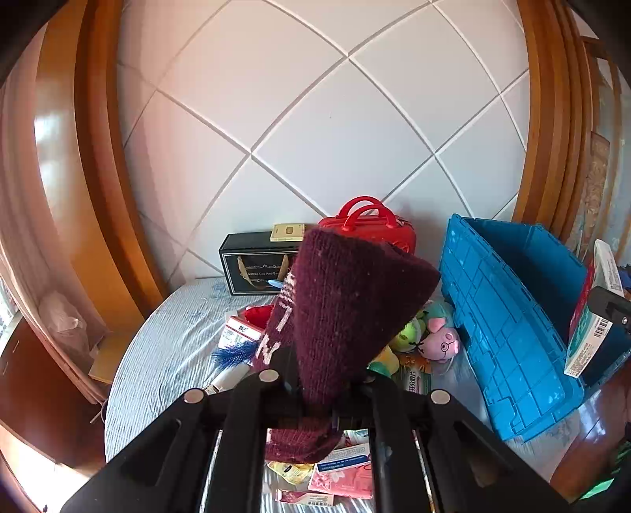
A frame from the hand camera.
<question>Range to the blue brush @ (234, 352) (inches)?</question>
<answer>About 20.5 in from the camera.</answer>
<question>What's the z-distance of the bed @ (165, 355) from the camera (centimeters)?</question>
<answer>About 57.7 cm.</answer>
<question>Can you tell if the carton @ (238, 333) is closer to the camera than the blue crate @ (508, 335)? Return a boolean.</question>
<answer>False</answer>
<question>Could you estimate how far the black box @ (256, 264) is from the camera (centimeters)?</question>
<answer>Roughly 71.7 cm.</answer>
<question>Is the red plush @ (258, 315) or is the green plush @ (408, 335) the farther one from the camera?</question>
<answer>Farther: the red plush</answer>
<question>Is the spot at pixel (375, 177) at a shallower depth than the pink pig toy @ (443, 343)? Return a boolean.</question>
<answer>False</answer>
